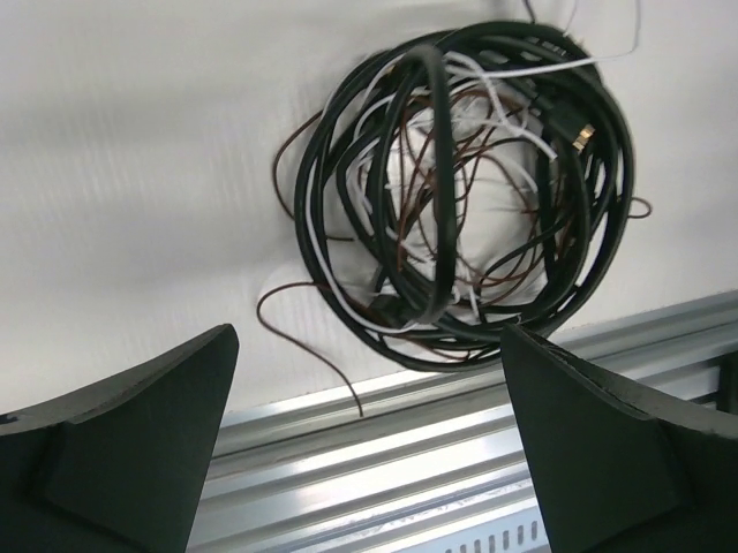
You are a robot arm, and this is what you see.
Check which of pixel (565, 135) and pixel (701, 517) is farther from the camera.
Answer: pixel (565, 135)
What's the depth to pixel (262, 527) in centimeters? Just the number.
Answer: 27.0
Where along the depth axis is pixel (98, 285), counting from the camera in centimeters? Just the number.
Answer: 21.4
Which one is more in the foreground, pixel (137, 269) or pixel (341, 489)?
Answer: pixel (137, 269)
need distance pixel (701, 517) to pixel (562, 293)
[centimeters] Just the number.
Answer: 19.1
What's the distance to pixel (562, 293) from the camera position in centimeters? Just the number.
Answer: 24.1
